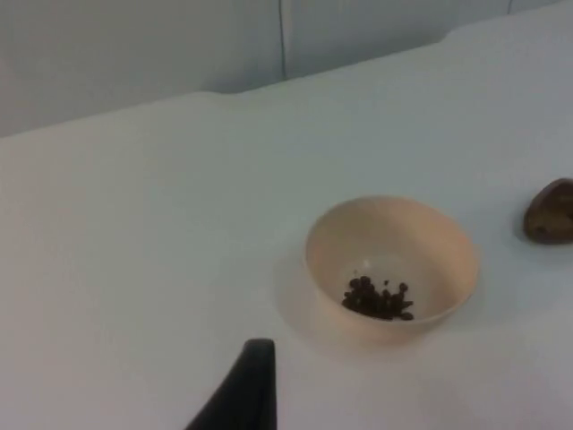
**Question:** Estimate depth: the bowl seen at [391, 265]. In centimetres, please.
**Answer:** 54.7 cm

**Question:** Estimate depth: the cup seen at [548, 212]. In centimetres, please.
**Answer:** 56.9 cm

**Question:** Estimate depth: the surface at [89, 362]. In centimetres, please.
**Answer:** 47.9 cm

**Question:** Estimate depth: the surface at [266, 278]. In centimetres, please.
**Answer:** 53.9 cm

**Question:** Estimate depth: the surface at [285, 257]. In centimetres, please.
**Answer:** 55.7 cm

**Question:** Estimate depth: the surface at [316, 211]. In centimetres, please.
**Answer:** 60.2 cm

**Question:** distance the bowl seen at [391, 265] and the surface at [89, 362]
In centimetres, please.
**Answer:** 29.4 cm

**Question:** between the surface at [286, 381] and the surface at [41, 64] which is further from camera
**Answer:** the surface at [41, 64]

